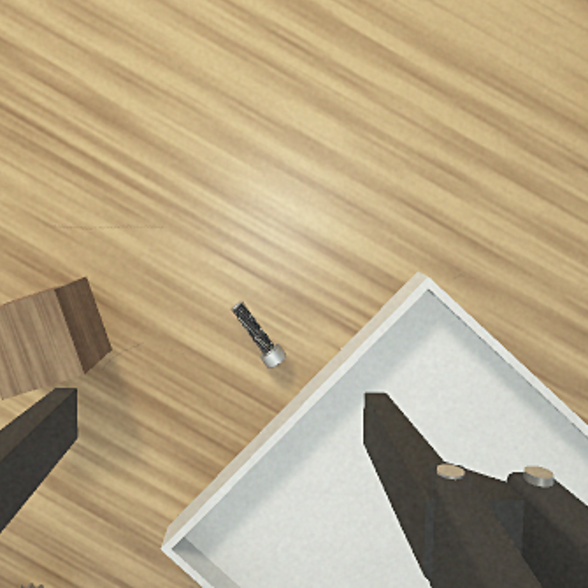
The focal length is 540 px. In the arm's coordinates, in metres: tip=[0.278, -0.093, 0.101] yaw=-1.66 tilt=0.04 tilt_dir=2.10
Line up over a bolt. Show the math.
Bolt: at (258, 336)
Spot straight below the gripper: (240, 342)
Error right in the picture ≈ 0.009 m
Error up in the picture ≈ 0.005 m
Picture right, in the arm's axes = (cos(yaw), sin(yaw)) = (cos(-1.66), sin(-1.66)) = (-0.089, -0.996)
Picture up, in the arm's axes = (-sin(yaw), cos(yaw)) = (0.996, -0.089)
Move = error right × picture right + error up × picture up = 0.009 × (-0.089, -0.996) + 0.005 × (0.996, -0.089) = (0.004, -0.009) m
Target = tip + move = (0.278, -0.093) + (0.004, -0.009) = (0.282, -0.102) m
Length of the move = √(0.004² + (-0.009)²) = 0.010 m
Lined up before moving (within 0.02 m)? 0.010 < 0.02, so yes
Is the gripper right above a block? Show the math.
Block: at (43, 337)
Spot straight below the gripper: (240, 342)
Error right in the picture ≈ -0.066 m
Error up in the picture ≈ 0.009 m
Picture right, in the arm's axes = (cos(yaw), sin(yaw)) = (cos(-1.66), sin(-1.66)) = (-0.089, -0.996)
Picture up, in the arm's axes = (-sin(yaw), cos(yaw)) = (0.996, -0.089)
Move = error right × picture right + error up × picture up = -0.066 × (-0.089, -0.996) + 0.009 × (0.996, -0.089) = (0.015, 0.065) m
Target = tip + move = (0.278, -0.093) + (0.015, 0.065) = (0.293, -0.028) m
Length of the move = √(0.015² + 0.065²) = 0.067 m
Lined up (within 0.02 m)? 0.067 ≥ 0.02, so no
